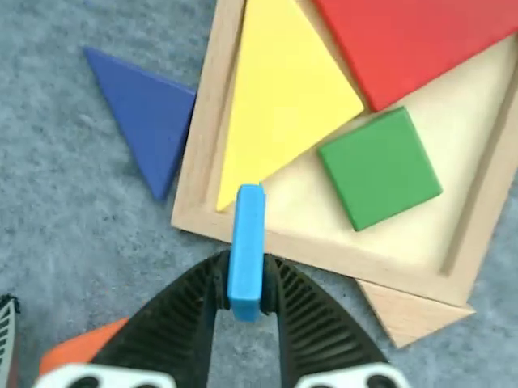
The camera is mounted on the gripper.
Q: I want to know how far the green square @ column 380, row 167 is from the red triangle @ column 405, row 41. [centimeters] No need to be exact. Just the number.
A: 4
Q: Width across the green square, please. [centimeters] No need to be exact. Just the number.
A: 3
